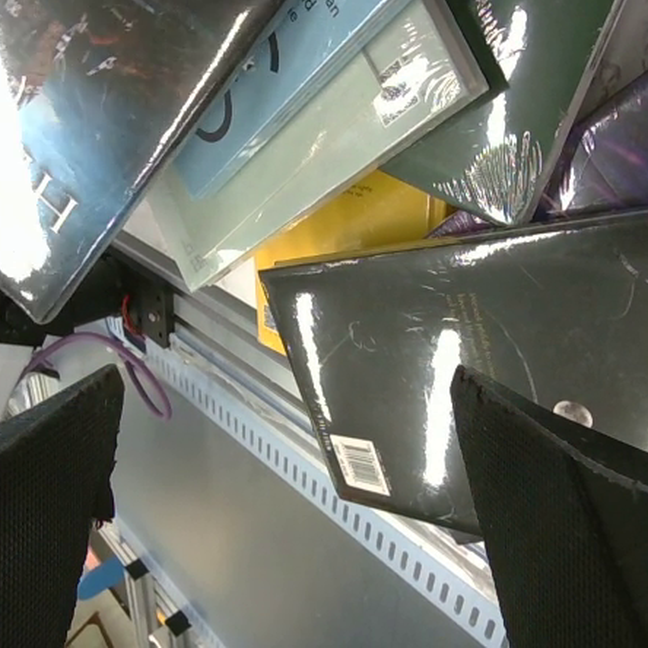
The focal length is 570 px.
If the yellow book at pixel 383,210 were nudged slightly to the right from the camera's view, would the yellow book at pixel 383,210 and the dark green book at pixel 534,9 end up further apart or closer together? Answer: Closer together
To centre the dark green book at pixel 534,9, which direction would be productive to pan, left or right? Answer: Right
